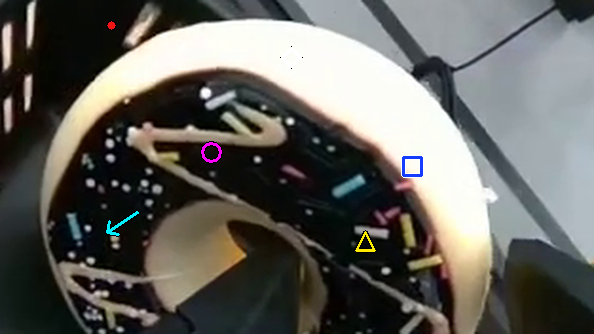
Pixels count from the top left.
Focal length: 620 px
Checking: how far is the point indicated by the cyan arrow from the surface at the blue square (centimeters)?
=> 5.6
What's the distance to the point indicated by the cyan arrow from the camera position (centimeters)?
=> 11.1
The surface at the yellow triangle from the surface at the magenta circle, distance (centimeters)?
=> 2.8
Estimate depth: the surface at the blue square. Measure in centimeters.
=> 9.2
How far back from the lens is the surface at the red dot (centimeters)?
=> 13.8
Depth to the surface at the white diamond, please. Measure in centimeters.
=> 9.5
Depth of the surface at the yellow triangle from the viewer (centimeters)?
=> 9.6
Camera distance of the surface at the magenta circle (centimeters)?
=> 9.7
